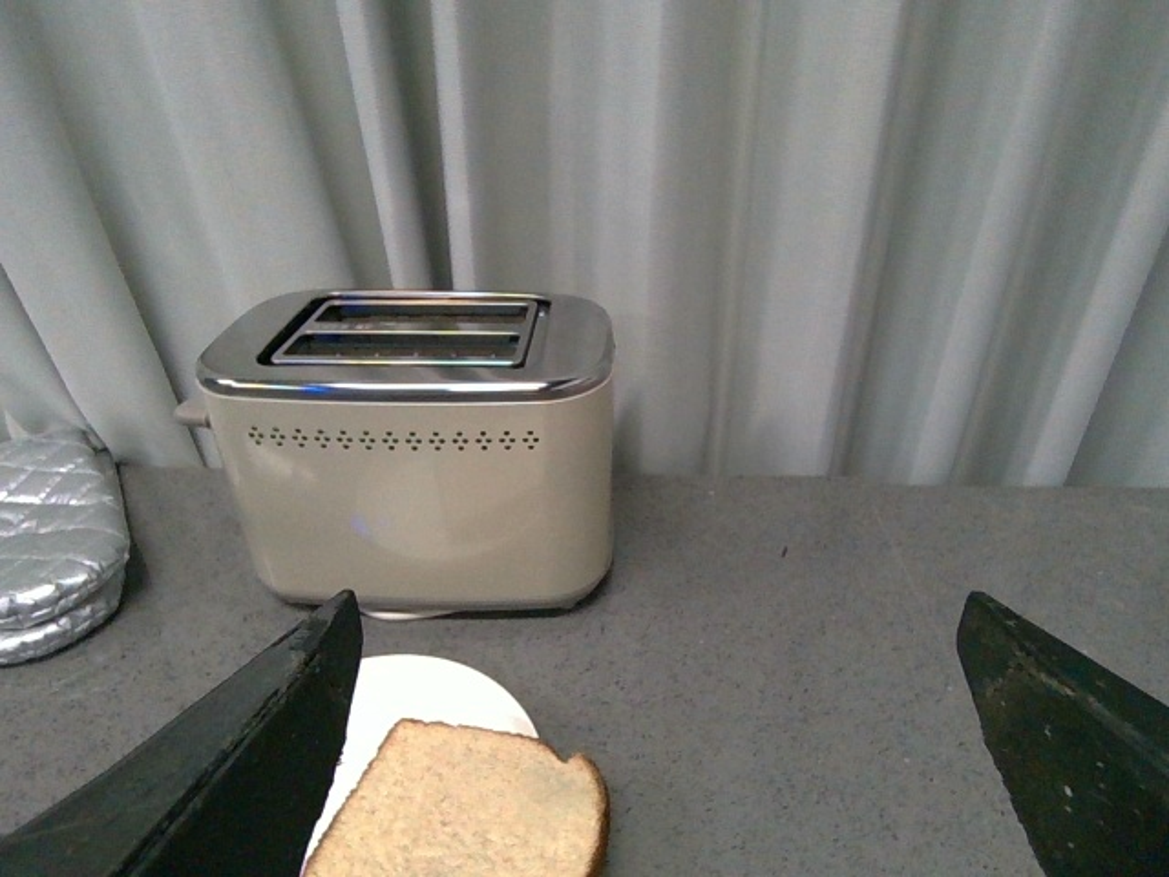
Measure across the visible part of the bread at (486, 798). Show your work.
Actual span ≈ 13.4 cm
Opposite edges: (349, 798), (607, 798)
Span in pixels = 607 - 349 = 258 px
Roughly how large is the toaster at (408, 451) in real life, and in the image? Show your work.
Actual span ≈ 23.7 cm
Opposite edges: (220, 451), (610, 451)
Span in pixels = 610 - 220 = 390 px
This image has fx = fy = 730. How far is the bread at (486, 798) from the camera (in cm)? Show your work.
Depth = focal length × actual span / span in pixels = 730 × 13.4 / 258 = 37.9 cm
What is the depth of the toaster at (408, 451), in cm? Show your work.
Depth = focal length × actual span / span in pixels = 730 × 23.7 / 390 = 44.4 cm
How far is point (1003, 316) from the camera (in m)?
0.591
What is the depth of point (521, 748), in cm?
37.7
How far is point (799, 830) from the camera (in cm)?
36.5
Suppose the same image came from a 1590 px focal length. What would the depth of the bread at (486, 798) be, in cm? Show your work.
Depth = focal length × actual span / span in pixels = 1590 × 13.4 / 258 = 82.6 cm
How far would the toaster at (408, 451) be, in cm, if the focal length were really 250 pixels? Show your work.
Depth = focal length × actual span / span in pixels = 250 × 23.7 / 390 = 15.2 cm
